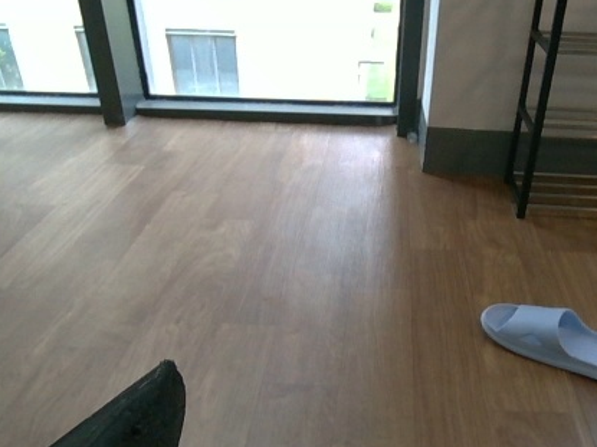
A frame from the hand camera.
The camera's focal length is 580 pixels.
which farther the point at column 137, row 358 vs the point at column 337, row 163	point at column 337, row 163
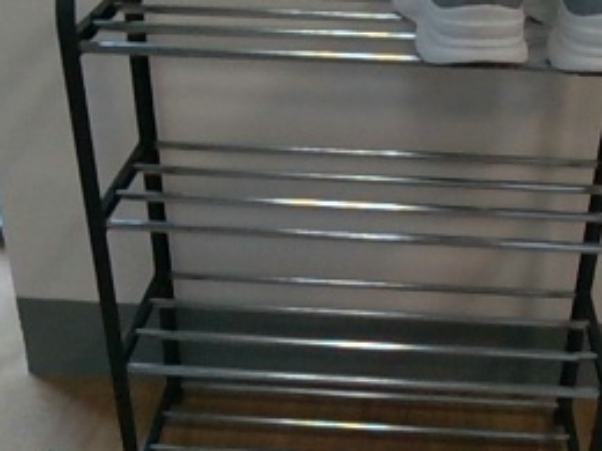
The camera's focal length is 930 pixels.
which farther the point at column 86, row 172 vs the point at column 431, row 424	point at column 431, row 424
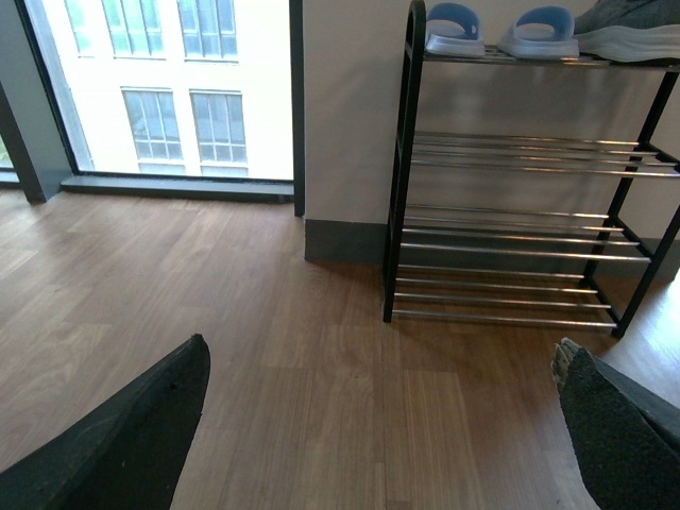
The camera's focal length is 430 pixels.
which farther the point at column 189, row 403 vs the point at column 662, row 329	point at column 662, row 329
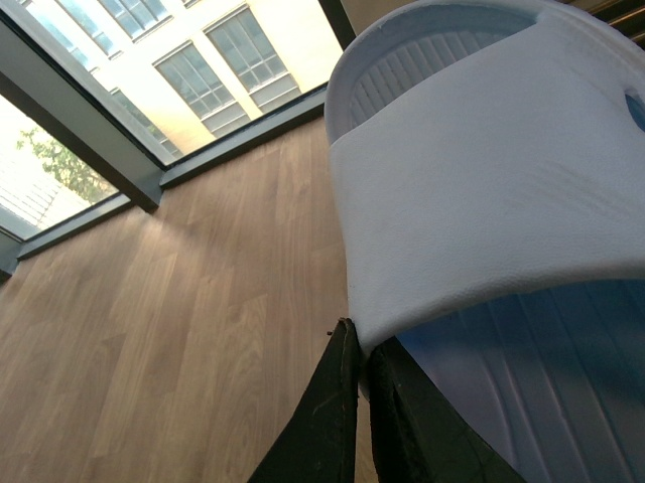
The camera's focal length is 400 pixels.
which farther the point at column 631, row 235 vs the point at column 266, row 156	point at column 266, row 156
